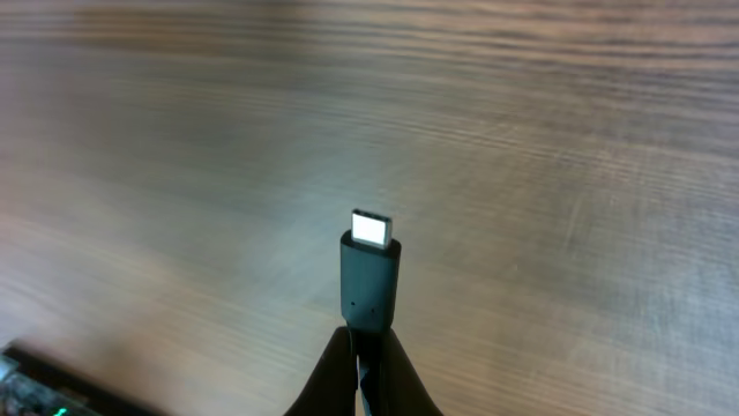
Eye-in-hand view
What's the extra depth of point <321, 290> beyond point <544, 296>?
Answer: Point <321, 290> is farther by 4.6 centimetres.
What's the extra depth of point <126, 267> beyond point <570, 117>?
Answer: Point <126, 267> is farther by 14.1 centimetres.
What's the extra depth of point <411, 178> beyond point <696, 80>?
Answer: Point <411, 178> is farther by 4.4 centimetres.
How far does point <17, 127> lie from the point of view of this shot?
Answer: The depth is 22.0 centimetres.
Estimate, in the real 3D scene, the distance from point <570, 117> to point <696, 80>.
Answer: Roughly 2.9 centimetres in a straight line.
